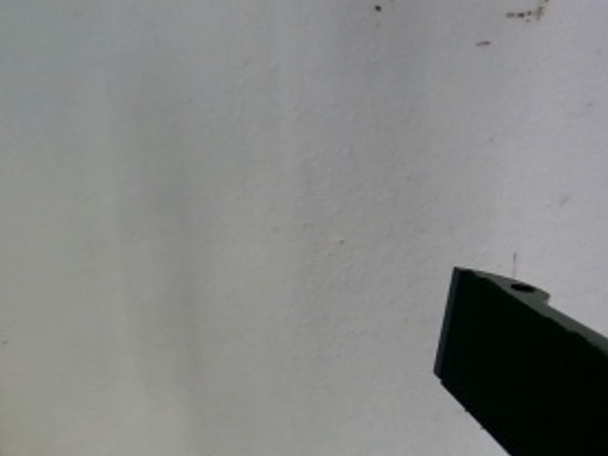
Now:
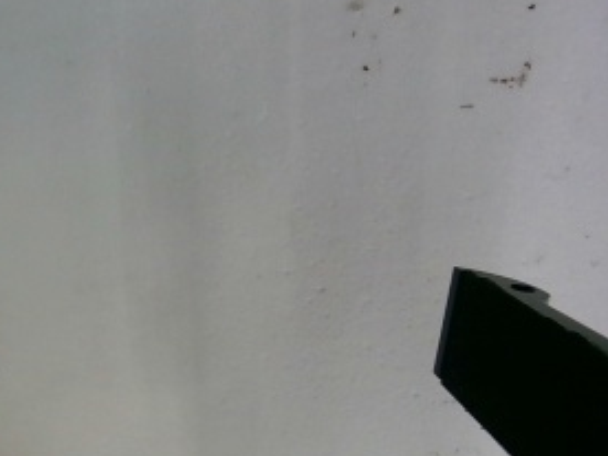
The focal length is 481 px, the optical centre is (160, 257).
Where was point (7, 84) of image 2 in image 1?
[12, 43]
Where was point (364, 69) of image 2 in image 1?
[376, 9]
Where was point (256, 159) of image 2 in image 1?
[268, 109]
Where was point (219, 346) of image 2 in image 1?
[236, 308]
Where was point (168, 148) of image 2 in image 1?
[178, 102]
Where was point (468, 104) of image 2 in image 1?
[483, 42]
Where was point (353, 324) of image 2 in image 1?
[374, 279]
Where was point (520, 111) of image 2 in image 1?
[538, 46]
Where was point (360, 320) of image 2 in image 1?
[381, 274]
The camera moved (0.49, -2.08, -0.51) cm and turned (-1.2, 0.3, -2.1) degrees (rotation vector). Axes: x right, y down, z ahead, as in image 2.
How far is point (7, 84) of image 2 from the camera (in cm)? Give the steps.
In image 1: (12, 43)
Lens distortion: small
Corrected for the turn = (12, 43) rotated by (1.2, -0.3, 2.1) degrees = (16, 25)
Disparity in y = 25 − 84 = -59 px
Pixels from centre = 25 − 257 = -232 px
Depth = (focal length × move down − pixels from centre × move ahead) ÷ disparity = (481 × (-2.08) − (-232) × (-0.51)) ÷ (-59) = (-1000.48 − 118.32) ÷ (-59) = -1118.8 ÷ (-59) = 19.0 cm
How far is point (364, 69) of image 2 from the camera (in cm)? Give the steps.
In image 1: (376, 9)
Lens distortion: small
Corrected for the turn = (376, 9) rotated by (1.2, -0.3, 2.1) degrees = (385, 5)
Disparity in y = 5 − 69 = -64 px
Pixels from centre = 5 − 257 = -252 px
Depth = (focal length × move down − pixels from centre × move ahead) ÷ disparity = (481 × (-2.08) − (-252) × (-0.51)) ÷ (-64) = (-1000.48 − 128.52) ÷ (-64) = -1129 ÷ (-64) = 17.6 cm
